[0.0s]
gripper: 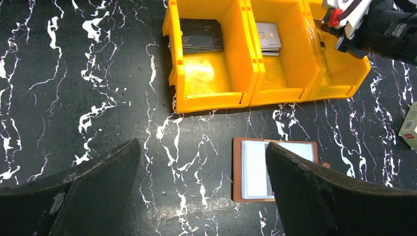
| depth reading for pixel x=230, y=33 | 14.3 inches |
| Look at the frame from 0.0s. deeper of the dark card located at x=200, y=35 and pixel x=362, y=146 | pixel x=362, y=146 |
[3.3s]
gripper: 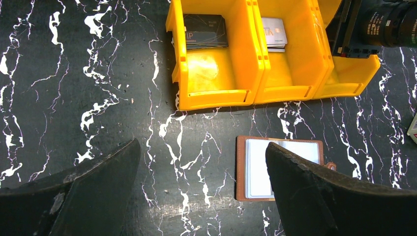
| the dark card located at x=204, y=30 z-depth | 14.2 inches |
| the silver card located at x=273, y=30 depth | 15.7 inches |
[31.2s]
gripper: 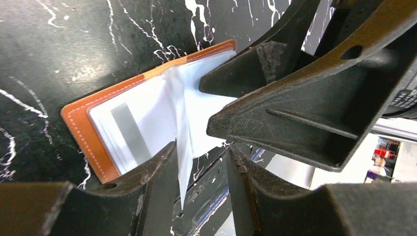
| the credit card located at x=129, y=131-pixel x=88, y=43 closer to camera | pixel x=88, y=43 |
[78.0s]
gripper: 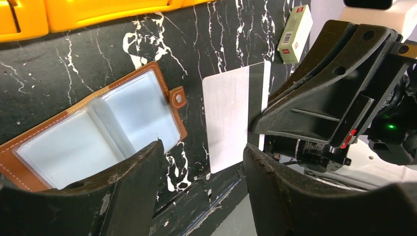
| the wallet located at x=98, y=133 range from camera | 7.6 inches |
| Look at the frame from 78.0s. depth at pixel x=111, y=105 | 7.7 inches |
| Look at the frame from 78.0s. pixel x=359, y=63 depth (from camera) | 6.3 inches |
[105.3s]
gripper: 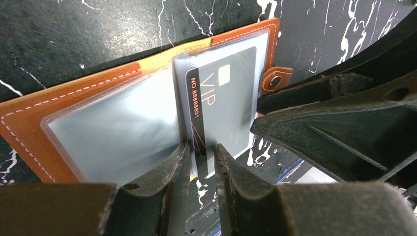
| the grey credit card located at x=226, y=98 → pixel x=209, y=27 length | 1.7 inches |
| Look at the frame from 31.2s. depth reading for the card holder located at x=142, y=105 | 6.1 inches |
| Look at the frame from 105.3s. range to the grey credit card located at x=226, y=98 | 5.4 inches |
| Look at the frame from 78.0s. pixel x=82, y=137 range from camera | 7.3 inches |
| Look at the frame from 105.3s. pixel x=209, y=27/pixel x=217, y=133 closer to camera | pixel x=209, y=27 |
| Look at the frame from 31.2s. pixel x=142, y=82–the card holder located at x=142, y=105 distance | 0.7 inches |
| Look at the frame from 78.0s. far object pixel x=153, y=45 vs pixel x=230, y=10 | pixel x=230, y=10 |
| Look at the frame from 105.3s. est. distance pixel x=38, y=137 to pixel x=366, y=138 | 6.7 inches |
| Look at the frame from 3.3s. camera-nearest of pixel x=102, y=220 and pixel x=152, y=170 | pixel x=102, y=220 |
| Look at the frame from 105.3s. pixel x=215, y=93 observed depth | 5.1 inches |
